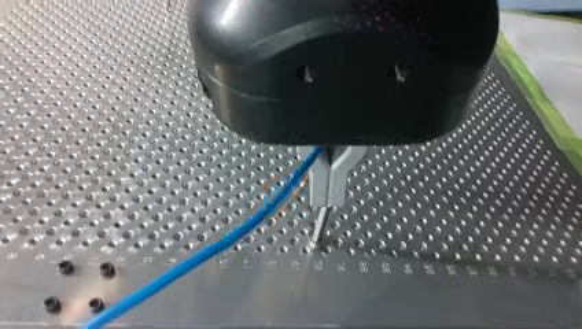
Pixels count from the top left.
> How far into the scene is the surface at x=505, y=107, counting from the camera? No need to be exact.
59 centimeters.
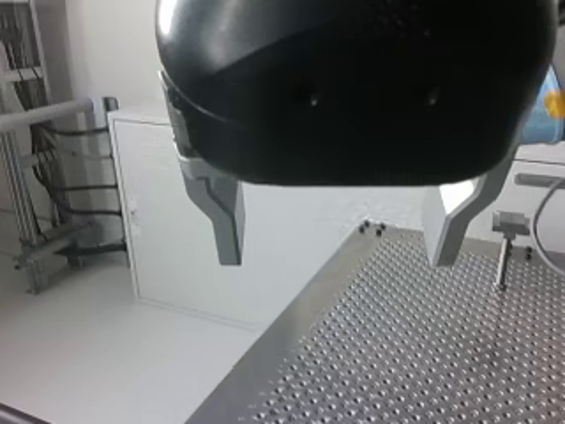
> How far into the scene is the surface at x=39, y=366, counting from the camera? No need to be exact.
169 centimeters.
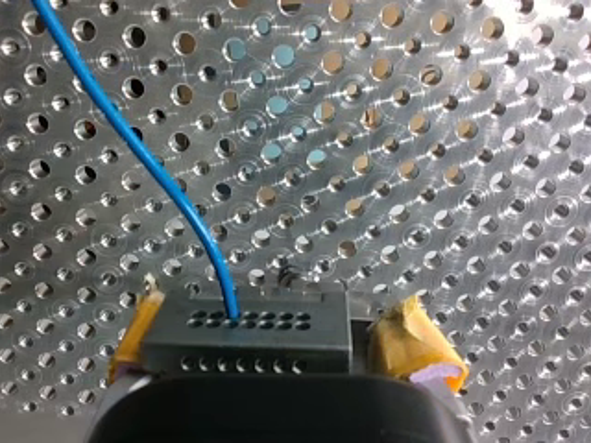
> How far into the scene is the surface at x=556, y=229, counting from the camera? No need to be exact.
26 centimeters.
